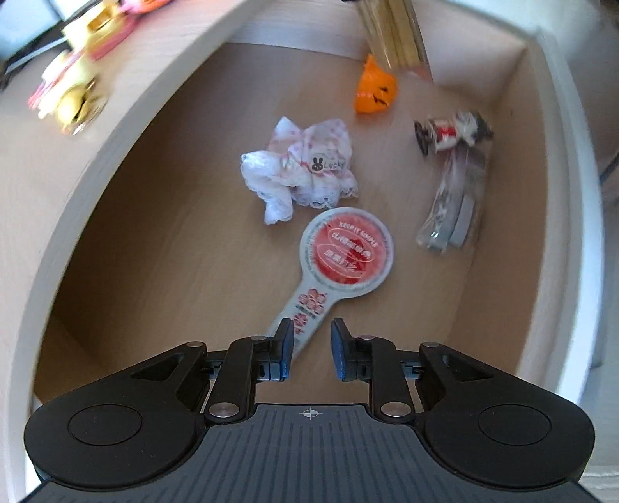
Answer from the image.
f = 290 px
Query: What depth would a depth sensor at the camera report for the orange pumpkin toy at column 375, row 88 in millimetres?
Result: ~232 millimetres
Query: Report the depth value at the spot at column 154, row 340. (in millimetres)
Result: ~206 millimetres
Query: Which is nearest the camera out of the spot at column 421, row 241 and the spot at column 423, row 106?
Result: the spot at column 421, row 241
